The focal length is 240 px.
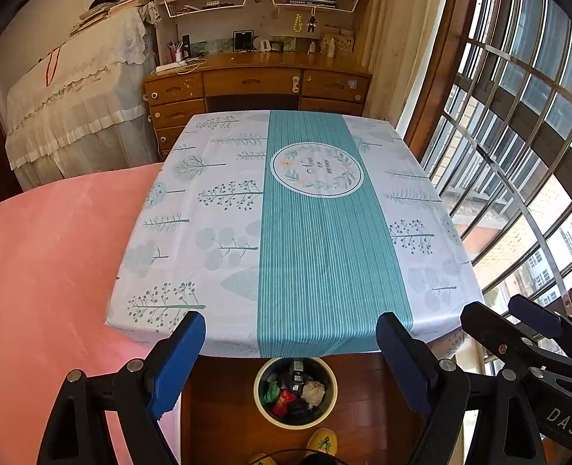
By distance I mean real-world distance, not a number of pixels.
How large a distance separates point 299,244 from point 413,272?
199 mm

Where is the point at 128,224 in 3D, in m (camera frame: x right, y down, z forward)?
(-0.426, -0.030, 0.558)

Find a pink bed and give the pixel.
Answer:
(43, 266)

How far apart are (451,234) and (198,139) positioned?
64.9 centimetres

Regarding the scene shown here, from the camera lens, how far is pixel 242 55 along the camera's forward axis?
111.8 centimetres

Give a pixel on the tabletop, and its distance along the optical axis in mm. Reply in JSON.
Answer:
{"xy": [304, 234], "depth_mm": 401}

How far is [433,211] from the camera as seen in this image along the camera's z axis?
0.460m

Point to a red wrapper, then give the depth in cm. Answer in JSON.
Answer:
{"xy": [283, 400], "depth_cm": 64.7}

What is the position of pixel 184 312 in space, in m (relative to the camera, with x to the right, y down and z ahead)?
(-0.143, 0.110, 0.306)

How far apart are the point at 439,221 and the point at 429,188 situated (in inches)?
4.30

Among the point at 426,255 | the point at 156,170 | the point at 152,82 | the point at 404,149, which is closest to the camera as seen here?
the point at 426,255

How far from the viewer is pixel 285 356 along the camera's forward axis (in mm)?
352

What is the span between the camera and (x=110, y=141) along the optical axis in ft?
3.528

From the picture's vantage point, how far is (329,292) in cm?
33.8

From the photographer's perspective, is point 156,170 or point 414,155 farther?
point 414,155

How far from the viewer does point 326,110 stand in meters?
1.144

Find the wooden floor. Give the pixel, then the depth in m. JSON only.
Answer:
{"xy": [225, 408], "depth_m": 0.699}

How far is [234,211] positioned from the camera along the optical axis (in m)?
0.425

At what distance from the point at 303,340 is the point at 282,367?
513mm

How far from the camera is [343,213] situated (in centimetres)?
43.5

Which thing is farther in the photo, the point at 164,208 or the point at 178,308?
the point at 164,208
